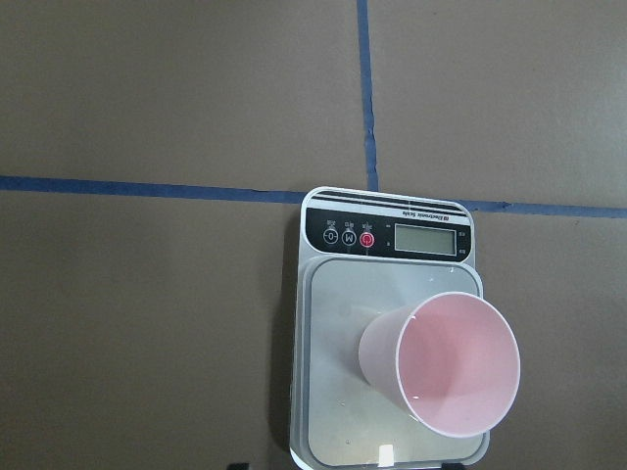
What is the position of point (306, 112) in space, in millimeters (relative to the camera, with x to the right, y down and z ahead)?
(-7, -105, 382)

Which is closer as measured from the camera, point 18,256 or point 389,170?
point 18,256

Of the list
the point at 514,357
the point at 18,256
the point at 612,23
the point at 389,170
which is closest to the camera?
the point at 514,357

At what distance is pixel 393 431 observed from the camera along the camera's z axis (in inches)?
12.64

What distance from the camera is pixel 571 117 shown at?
0.455 m

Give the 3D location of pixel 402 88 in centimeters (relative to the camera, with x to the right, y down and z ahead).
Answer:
(7.9, -13.4, 40.9)

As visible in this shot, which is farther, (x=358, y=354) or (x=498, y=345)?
(x=358, y=354)

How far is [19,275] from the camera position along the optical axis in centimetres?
30.9

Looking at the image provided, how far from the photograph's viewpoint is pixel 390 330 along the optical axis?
263 mm

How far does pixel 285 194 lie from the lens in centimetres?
36.5

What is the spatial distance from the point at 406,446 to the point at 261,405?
107 millimetres

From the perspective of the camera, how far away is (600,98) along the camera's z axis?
47.0cm

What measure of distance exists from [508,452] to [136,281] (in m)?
0.330

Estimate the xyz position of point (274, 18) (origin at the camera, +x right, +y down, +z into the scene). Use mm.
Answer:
(-33, -187, 388)

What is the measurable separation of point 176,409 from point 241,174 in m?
0.179

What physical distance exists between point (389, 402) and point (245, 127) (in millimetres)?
236

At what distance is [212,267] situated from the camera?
342 mm

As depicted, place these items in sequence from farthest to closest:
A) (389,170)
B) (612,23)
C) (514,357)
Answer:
(612,23)
(389,170)
(514,357)

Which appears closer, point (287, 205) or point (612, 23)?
point (287, 205)

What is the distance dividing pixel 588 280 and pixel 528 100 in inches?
7.18

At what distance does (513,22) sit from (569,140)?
13.1 centimetres

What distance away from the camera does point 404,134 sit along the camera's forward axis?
1.320 feet

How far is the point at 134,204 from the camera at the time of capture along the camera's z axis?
1.099 feet
